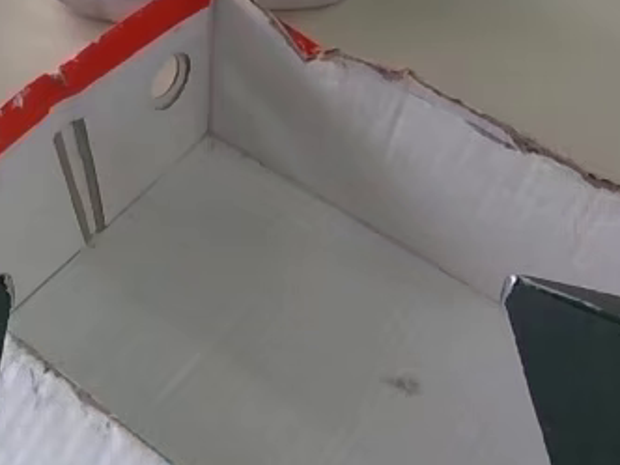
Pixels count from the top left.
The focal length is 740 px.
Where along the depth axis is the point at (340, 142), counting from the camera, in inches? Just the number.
10.7
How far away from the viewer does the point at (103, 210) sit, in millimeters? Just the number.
272
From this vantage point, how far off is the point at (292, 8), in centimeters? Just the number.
37.6
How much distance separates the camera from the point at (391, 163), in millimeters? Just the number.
265
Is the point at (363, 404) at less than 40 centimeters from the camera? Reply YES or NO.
YES
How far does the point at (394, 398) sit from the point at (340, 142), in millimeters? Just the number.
92
